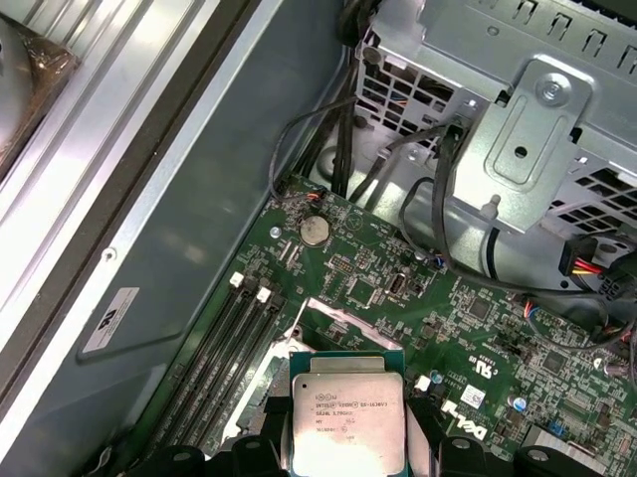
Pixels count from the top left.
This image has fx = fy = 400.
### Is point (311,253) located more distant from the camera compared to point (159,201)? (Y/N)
Y.

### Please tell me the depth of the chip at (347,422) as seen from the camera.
148 millimeters.

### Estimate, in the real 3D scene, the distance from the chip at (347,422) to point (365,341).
118 millimeters.

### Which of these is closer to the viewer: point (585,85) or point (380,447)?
Point (380,447).

